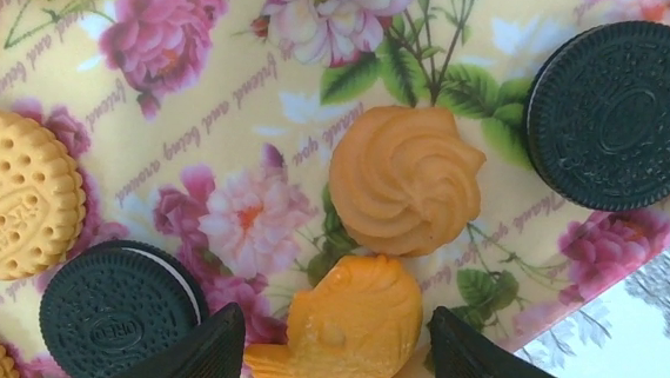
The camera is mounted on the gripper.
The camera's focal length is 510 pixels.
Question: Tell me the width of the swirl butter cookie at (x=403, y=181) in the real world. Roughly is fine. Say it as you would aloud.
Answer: Thirty-nine millimetres

